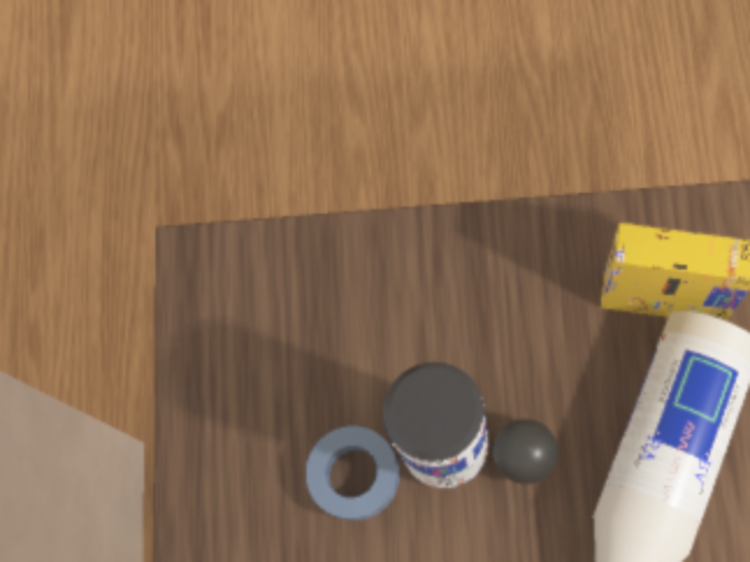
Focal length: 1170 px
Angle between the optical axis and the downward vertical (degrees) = 17
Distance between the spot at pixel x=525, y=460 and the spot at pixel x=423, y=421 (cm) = 11
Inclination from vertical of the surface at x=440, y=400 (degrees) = 90
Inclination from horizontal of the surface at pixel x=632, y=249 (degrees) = 1
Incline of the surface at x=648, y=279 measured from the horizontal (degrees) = 90
